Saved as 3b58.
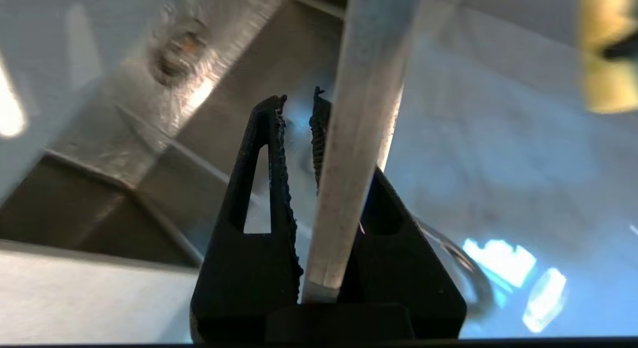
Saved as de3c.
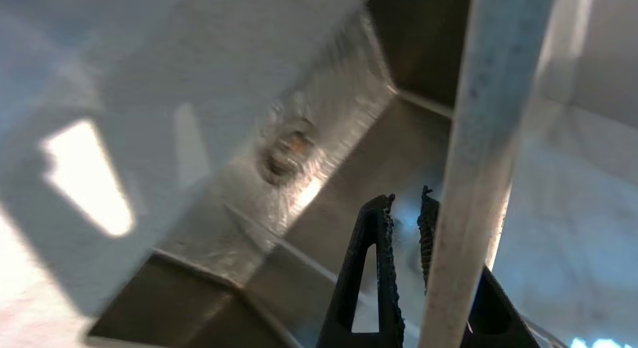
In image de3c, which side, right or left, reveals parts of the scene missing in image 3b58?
Left.
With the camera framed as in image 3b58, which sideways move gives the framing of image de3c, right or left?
Left.
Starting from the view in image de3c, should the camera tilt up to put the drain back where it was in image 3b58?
No.
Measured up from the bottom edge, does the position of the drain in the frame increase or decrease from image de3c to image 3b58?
Increase.
